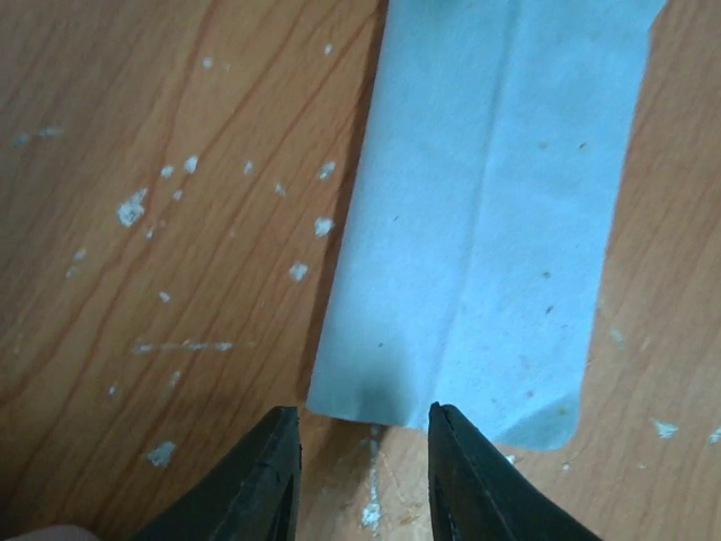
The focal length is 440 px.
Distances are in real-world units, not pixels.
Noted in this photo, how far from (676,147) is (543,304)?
61mm

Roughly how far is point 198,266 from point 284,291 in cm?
2.0

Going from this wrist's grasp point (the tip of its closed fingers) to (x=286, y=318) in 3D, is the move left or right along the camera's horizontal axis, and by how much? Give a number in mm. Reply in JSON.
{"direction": "left", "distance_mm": 18}

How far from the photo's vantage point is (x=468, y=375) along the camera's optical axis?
0.368ft

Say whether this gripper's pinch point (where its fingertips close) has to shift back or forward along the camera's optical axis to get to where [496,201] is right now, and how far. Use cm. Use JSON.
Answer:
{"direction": "forward", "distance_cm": 1.9}

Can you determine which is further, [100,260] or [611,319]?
[611,319]

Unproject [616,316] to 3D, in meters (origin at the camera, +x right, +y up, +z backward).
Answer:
(0.072, -0.012, -0.120)

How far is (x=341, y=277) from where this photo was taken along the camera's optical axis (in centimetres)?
10.7

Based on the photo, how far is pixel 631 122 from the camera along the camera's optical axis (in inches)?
4.78

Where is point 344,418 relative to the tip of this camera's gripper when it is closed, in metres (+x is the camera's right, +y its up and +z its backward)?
(-0.004, -0.001, -0.012)

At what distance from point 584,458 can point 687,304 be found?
5.3 cm

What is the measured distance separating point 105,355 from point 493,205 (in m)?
0.100

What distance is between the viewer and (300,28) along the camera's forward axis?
106 millimetres

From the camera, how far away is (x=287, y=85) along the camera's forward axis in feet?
0.346

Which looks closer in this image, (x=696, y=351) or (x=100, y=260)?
(x=100, y=260)

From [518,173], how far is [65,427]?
0.124 meters

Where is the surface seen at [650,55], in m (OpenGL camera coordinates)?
(0.083, 0.061, -0.123)

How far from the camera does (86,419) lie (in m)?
0.097

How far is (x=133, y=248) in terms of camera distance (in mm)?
99

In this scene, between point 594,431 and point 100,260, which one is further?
point 594,431

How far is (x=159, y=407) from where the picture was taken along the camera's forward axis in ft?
0.328

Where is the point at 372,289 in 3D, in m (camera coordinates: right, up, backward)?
(0.004, -0.004, -0.108)

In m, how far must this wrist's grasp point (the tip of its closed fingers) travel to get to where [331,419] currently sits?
0.014

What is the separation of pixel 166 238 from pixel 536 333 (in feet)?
0.313

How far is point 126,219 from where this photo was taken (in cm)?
9.9
